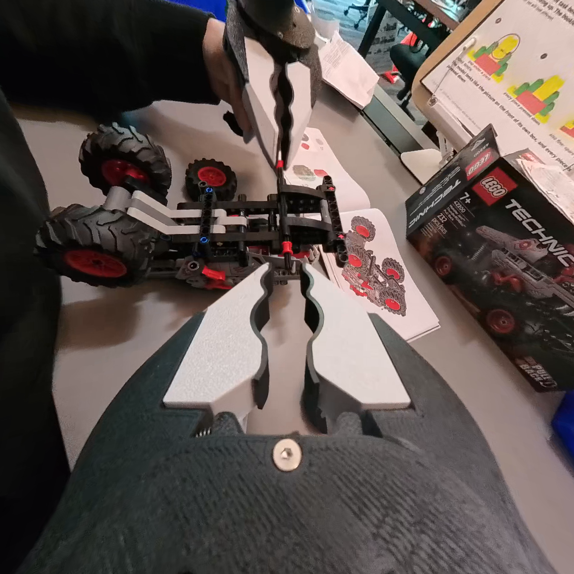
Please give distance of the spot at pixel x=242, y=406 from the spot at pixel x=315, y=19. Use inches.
~36.6 inches
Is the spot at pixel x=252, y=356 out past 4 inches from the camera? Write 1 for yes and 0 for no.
0
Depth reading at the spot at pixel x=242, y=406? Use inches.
~2.8 inches
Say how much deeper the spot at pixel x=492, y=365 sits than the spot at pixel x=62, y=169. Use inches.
~2.6 inches
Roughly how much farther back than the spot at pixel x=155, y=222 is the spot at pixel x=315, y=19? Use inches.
~18.0 inches
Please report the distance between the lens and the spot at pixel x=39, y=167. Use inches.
~9.2 inches
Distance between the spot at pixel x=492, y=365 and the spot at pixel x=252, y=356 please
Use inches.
~14.5 inches
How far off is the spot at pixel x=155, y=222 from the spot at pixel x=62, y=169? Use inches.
~6.4 inches
